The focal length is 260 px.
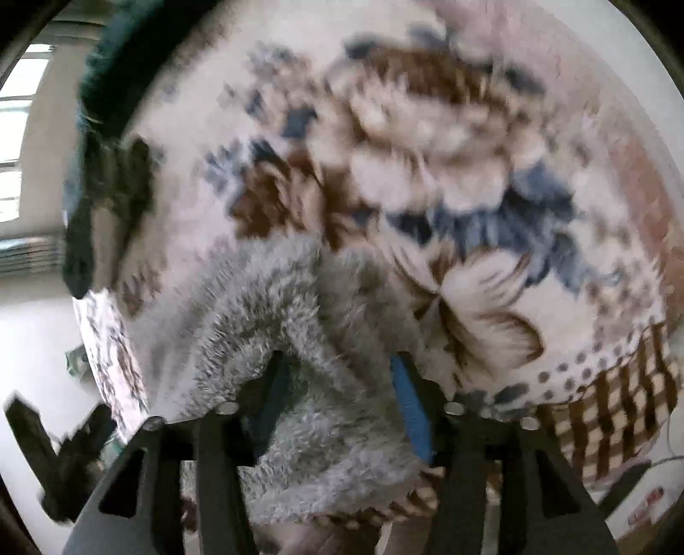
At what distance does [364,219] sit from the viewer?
150mm

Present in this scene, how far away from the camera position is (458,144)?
0.399 ft

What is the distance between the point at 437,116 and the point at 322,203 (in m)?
0.092

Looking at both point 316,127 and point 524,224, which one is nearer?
point 524,224

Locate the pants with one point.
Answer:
[257,299]

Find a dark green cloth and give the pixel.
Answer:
[111, 149]

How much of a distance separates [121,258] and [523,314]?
20.91 inches

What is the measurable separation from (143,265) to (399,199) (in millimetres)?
332

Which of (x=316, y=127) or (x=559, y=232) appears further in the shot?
(x=316, y=127)

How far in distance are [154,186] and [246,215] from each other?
7.90 inches

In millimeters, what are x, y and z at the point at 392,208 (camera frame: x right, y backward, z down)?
(29, -142, -46)

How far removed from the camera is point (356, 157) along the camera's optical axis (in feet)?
0.485

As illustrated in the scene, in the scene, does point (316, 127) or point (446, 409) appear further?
point (316, 127)

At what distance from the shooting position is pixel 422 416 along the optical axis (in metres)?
0.072

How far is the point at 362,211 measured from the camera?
150 mm

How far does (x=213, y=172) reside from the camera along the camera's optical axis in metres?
0.207

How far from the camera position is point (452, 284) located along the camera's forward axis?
12.8cm

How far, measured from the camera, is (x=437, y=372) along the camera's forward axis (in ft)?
0.438

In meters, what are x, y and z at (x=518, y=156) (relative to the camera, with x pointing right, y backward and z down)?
(0.098, -0.107, -0.073)
